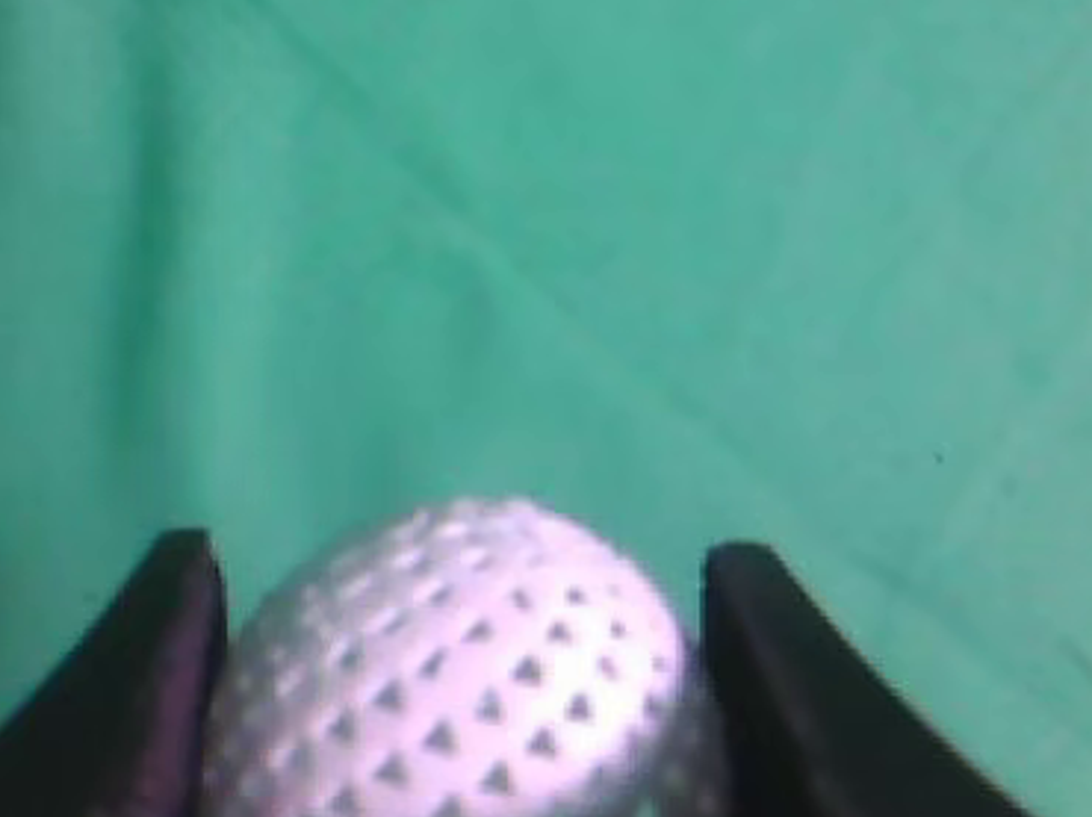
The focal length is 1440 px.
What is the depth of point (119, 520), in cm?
27.1
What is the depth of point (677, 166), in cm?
27.8
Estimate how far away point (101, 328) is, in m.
0.279
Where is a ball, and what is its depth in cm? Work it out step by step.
Pixel: (470, 786)
Edge pixels: (208, 741), (721, 741)
Apparent size = 721 - 208 = 513 px
Real size: about 3.5 cm
Depth = focal length * real size / apparent size = 1440 * 3.5 / 513 = 9.8 cm
